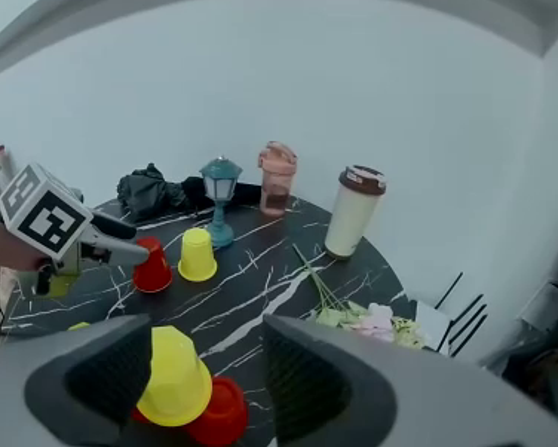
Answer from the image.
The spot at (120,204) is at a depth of 52 centimeters.
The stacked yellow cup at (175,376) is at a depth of 12 centimeters.
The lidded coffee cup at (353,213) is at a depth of 45 centimeters.
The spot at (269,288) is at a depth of 40 centimeters.
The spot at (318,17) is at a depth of 49 centimeters.
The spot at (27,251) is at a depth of 15 centimeters.
